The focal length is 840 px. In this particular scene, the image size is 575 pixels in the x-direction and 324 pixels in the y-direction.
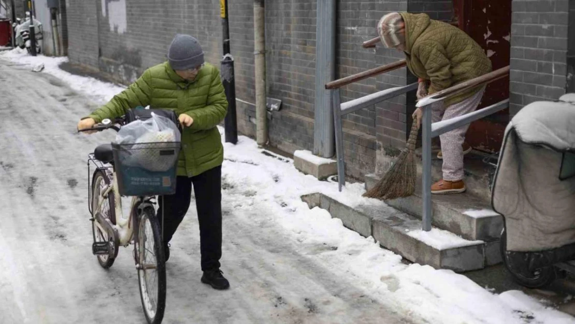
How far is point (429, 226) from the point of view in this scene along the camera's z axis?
20.2 feet

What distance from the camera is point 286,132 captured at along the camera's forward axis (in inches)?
407

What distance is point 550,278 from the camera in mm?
5367

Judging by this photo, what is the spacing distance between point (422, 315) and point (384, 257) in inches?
43.2

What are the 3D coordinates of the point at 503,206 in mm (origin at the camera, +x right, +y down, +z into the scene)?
(1313, 267, 5113)

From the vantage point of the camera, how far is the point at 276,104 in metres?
10.5

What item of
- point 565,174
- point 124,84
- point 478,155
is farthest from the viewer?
point 124,84

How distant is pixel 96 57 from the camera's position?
21469 mm

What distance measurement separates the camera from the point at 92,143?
11.3 m

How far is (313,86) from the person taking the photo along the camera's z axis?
948 centimetres

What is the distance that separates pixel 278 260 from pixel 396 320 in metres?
1.47

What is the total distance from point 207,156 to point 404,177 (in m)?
1.78

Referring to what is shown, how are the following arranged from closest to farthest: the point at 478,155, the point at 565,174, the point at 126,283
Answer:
1. the point at 565,174
2. the point at 126,283
3. the point at 478,155

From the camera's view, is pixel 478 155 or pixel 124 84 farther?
pixel 124 84

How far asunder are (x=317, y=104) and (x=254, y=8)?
2188 millimetres

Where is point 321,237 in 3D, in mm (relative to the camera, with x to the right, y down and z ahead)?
(281, 626, 6969)

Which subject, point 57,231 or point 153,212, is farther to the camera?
point 57,231

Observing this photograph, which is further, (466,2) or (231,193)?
(231,193)

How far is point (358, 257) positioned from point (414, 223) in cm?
53

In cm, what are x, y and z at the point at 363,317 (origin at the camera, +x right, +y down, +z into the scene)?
(48, 97, 529)

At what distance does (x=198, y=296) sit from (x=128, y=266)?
889mm

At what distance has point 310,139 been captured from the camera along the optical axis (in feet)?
31.9

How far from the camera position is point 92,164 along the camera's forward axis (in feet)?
33.2
